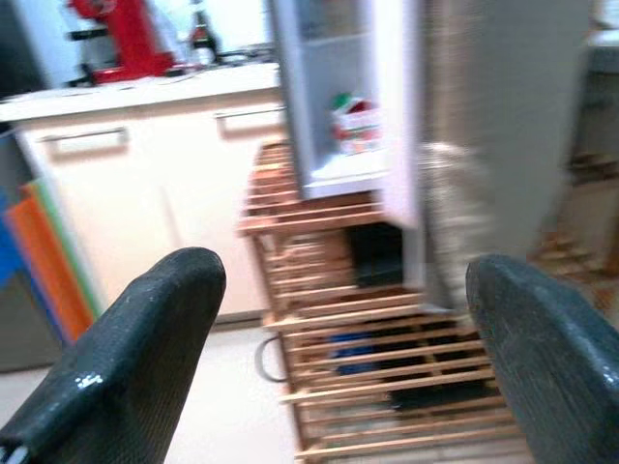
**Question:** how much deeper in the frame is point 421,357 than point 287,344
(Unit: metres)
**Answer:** Point 421,357 is 0.114 m farther back.

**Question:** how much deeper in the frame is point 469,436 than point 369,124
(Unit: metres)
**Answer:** Point 469,436 is 0.220 m farther back.

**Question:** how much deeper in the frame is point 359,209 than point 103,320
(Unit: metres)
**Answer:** Point 359,209 is 0.516 m farther back.

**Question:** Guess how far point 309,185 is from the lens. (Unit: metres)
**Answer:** The camera is 0.599 m from point 309,185.

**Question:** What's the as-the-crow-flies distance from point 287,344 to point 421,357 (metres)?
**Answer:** Straight line: 0.302 m.

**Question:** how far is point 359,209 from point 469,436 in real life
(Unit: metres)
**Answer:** That's roughly 0.631 m.

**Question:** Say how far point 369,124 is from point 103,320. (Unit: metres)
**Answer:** Somewhere around 0.627 m.

